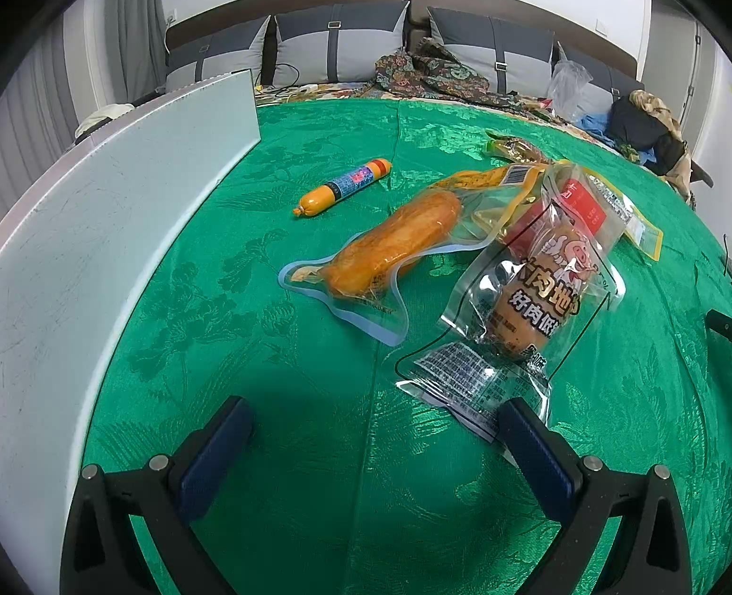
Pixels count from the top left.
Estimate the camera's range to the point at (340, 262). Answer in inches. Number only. 5.2
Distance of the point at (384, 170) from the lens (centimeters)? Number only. 22.3
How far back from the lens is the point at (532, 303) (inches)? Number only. 4.0
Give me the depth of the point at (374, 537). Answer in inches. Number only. 3.1
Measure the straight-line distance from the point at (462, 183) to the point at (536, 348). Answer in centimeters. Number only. 12.4
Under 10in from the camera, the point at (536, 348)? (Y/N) Y
